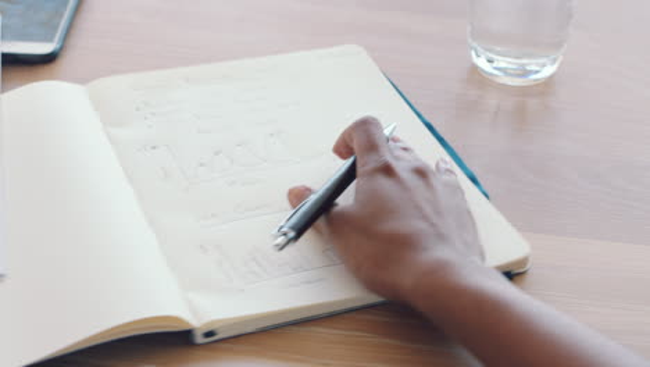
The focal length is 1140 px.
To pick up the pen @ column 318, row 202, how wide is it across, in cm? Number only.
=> 1.2
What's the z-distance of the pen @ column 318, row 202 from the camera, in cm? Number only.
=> 63.5
